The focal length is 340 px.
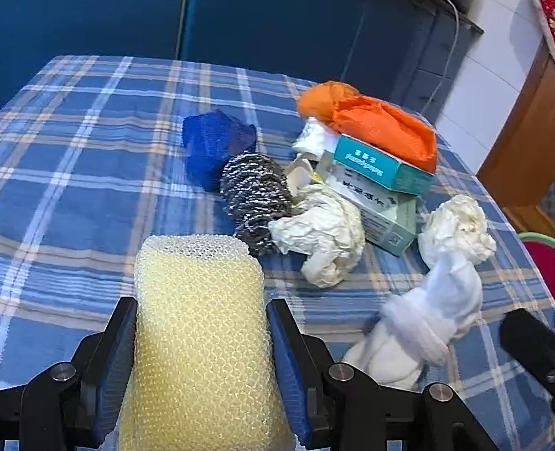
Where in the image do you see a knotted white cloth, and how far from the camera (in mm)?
(419, 321), 162 mm

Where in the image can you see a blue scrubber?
(217,144)

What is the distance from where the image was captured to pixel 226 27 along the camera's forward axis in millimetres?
570

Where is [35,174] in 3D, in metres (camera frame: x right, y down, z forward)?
(-0.171, -0.037, 0.198)

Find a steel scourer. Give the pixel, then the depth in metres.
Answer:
[255,188], 0.194 metres

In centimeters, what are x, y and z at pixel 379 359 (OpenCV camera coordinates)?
(5.4, 6.7, 16.0)

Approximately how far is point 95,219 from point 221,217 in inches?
3.19

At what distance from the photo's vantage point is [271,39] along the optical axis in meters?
0.65

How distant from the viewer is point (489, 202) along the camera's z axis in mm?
370

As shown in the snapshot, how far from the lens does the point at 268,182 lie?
19.7 cm

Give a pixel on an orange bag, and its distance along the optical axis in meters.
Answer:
[374,117], 0.243 meters

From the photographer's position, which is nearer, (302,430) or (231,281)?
(302,430)

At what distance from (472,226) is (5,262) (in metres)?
0.31

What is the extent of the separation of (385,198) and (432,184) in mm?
141

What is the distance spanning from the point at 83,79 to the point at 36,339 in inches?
12.17

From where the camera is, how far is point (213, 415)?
0.279ft

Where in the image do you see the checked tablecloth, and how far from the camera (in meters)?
(20, 216), 0.169 meters

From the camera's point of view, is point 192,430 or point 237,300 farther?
point 237,300

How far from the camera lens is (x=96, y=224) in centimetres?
18.5

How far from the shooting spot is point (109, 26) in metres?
0.44

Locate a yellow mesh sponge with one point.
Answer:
(203,354)

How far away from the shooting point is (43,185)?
192 millimetres

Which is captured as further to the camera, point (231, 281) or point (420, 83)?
point (420, 83)
